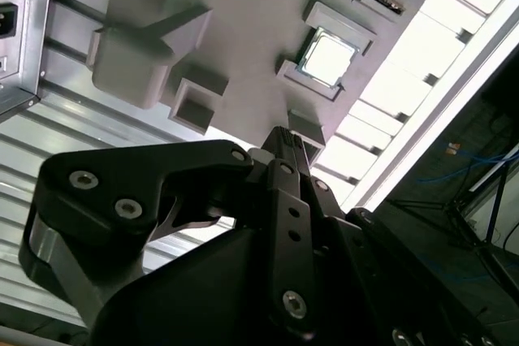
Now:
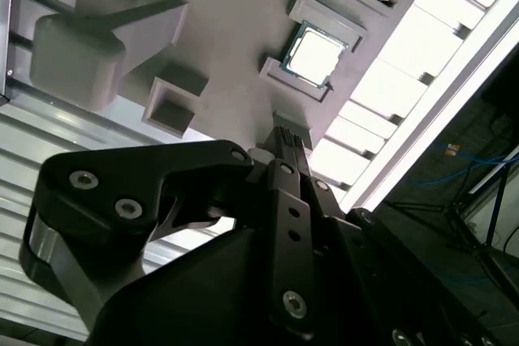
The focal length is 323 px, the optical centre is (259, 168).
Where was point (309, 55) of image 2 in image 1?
[323, 58]
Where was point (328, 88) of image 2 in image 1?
[340, 88]
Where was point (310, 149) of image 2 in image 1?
[323, 144]
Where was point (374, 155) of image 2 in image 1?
[381, 151]
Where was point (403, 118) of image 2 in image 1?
[408, 117]
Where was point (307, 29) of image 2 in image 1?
[322, 34]
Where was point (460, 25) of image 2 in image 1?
[463, 30]
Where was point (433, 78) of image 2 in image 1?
[437, 79]
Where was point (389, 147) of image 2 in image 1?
[395, 144]
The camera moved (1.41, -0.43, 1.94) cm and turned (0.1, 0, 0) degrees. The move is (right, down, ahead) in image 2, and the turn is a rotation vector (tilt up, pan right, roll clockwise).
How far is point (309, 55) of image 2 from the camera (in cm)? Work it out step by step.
Same point in image 1: (323, 58)
Lens distortion: small
With the camera's turn undone = (323, 58) rotated by (-0.1, 0, 0) degrees = (323, 59)
Disparity in x = 323 − 309 = 14 px
Pixels from centre = 323 − 259 = 64 px
Depth = (focal length × move right − pixels from centre × move ahead) / disparity = (323 × 1.41 − 64 × 1.94) / 14 = (455.43 − 124.16) / 14 = 331.27 / 14 = 23.7 cm
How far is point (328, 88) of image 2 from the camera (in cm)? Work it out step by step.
Same point in image 1: (340, 88)
Lens distortion: small
With the camera's turn undone = (340, 88) rotated by (-0.1, 0, 0) degrees = (340, 89)
Disparity in x = 340 − 328 = 12 px
Pixels from centre = 340 − 259 = 81 px
Depth = (focal length × move right − pixels from centre × move ahead) / disparity = (323 × 1.41 − 81 × 1.94) / 12 = (455.43 − 157.14) / 12 = 298.29 / 12 = 24.9 cm
